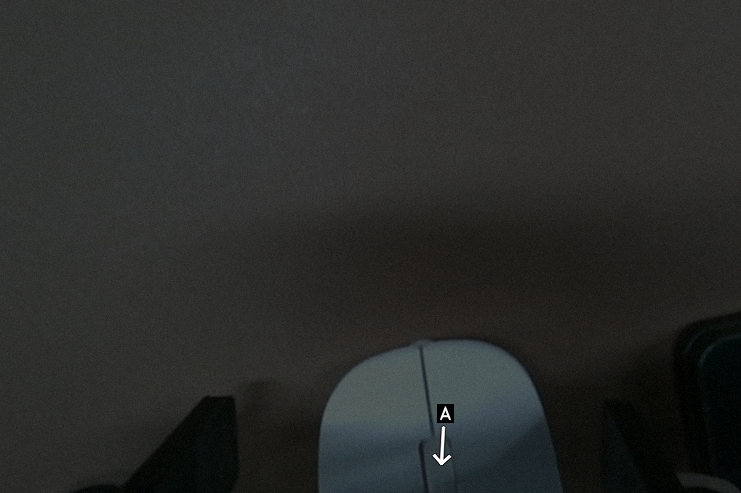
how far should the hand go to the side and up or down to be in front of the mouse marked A 0.6 cm right, then 0.7 cm down
